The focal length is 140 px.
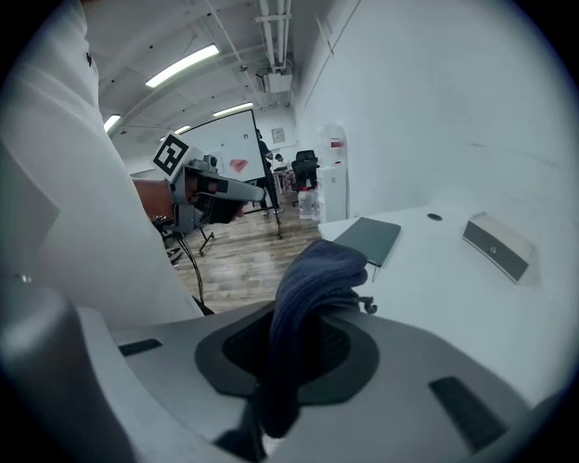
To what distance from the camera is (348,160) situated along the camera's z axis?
1.32 meters

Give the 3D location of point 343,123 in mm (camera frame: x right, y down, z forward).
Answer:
(561, -1118, 1188)

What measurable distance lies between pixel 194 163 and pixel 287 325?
0.25 m

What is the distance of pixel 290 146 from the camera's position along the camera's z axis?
4.34m

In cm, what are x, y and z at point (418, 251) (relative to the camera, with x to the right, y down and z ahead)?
(35.1, 5.5, 29.6)

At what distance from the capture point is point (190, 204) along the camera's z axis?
19.6 cm

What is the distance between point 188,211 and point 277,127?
16.880 feet

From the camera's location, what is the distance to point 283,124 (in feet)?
13.08

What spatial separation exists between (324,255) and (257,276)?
1.35 meters

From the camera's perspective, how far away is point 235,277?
1355mm

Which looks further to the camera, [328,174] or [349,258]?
[328,174]

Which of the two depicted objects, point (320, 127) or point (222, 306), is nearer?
point (222, 306)

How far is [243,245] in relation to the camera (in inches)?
74.92

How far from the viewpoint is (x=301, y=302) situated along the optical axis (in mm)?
80

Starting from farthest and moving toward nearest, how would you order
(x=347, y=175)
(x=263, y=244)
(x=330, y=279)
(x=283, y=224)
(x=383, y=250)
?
1. (x=283, y=224)
2. (x=263, y=244)
3. (x=347, y=175)
4. (x=383, y=250)
5. (x=330, y=279)

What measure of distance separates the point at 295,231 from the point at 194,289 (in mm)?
1471

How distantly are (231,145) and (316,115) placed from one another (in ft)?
4.90

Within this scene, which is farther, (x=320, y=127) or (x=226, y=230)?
(x=226, y=230)

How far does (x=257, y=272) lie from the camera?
1398mm

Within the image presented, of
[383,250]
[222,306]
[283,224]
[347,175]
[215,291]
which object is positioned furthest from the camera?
[283,224]

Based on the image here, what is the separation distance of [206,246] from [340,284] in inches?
93.28

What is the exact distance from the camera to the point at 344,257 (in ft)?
0.35

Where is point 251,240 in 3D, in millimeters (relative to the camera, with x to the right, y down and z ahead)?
(-543, 134, 1977)
